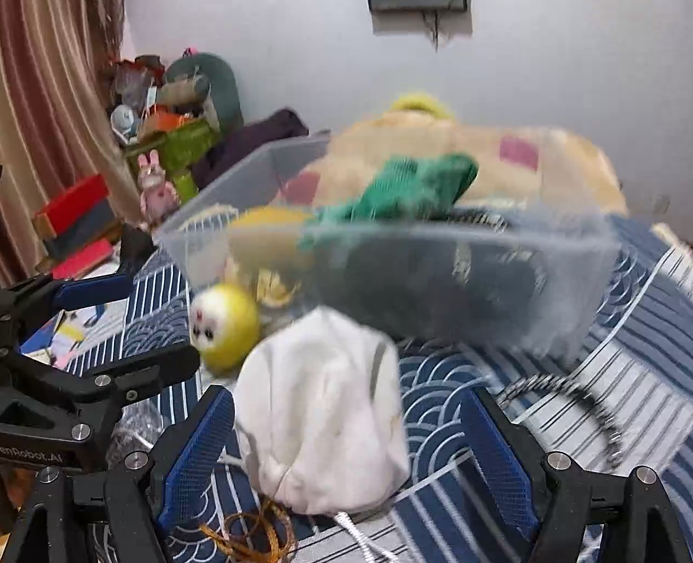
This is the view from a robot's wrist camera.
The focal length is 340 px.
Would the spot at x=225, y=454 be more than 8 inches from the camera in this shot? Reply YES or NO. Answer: NO
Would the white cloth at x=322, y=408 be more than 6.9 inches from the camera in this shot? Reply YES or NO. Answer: NO
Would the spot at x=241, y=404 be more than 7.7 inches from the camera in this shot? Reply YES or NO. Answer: NO
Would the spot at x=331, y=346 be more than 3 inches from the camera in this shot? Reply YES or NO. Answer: YES
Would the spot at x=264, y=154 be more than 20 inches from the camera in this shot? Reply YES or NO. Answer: NO
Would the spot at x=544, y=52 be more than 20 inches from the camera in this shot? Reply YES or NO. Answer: YES
